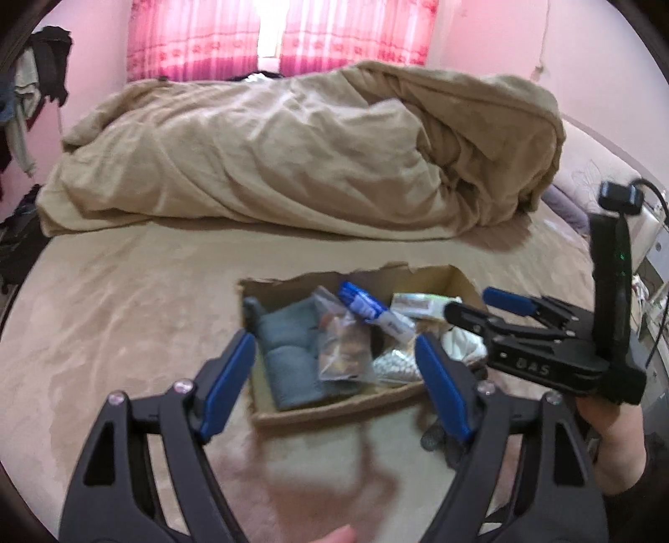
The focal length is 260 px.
Depth of point (182, 201) from the viewer? A rough figure will do. 0.34 m
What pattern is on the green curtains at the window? The curtains are pink, not green, with a banded pattern.
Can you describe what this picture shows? Black grippers with blue pads are held over a bed where an open cardboard box holds cloth and small packets, with a bunched beige cover and pink curtains behind.
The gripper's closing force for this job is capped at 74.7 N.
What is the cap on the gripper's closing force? 74.7 N
Tell me by how much point (204, 257) is farther from the camera than point (401, 343). A rough figure will do. 0.11 m
Of the blue tissue pack located at (361, 302) and the open cardboard box located at (334, 411), which has the smaller depth? The open cardboard box
Is it the case that the folded grey cloth located at (289, 355) is closer to the camera than the bunched beige duvet located at (314, 154)? (yes/no) Yes
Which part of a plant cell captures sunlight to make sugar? The chloroplast
